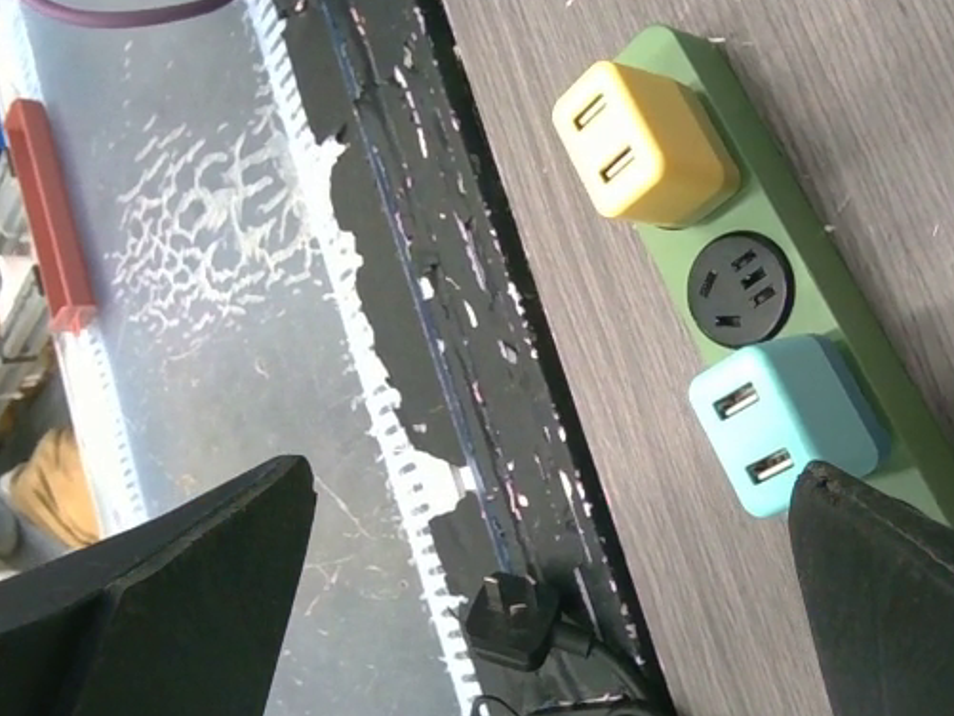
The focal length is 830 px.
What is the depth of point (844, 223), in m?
0.261
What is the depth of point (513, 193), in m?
0.357
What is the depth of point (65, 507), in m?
0.930
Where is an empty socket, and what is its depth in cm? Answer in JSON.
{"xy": [741, 290], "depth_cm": 25.3}
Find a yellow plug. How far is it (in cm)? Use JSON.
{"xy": [646, 143], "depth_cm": 21.8}
